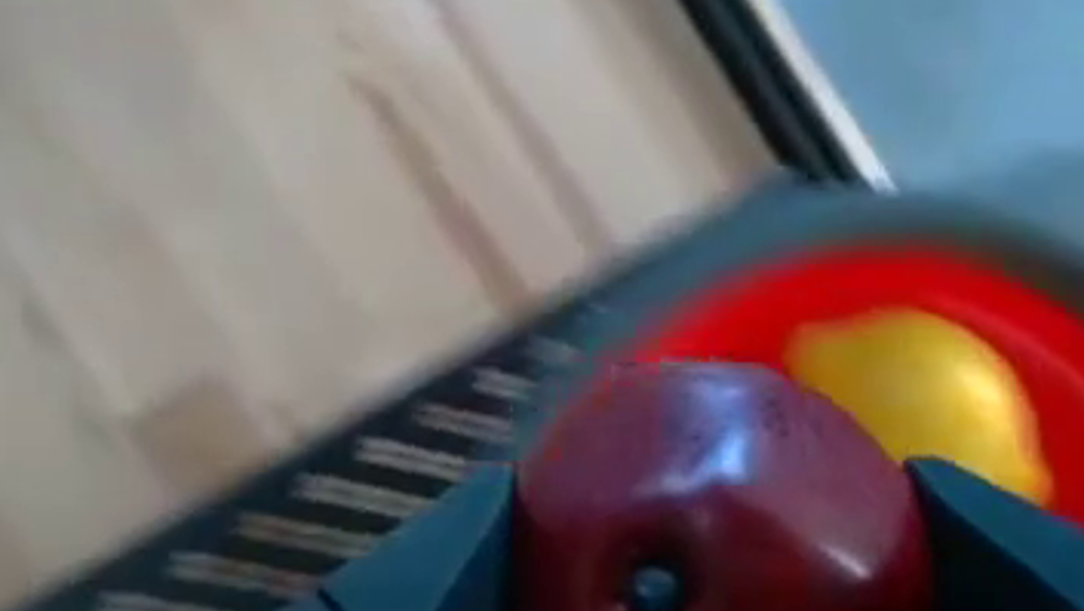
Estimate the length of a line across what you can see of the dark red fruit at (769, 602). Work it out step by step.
Physical size ≈ 3.8 cm
Edge pixels: (513, 609), (928, 599)
Apparent size = √((928 - 513)² + (609 - 599)²) = 415 px
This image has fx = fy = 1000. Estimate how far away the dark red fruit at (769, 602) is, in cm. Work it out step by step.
Distance = focal length · physical size / apparent size = 1000 · 3.8 / 415 = 9.2 cm
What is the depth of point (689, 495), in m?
0.09
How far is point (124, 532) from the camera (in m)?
0.34
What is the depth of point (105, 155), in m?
0.35
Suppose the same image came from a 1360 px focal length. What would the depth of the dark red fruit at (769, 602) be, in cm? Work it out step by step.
Distance = focal length · physical size / apparent size = 1360 · 3.8 / 415 = 12.5 cm
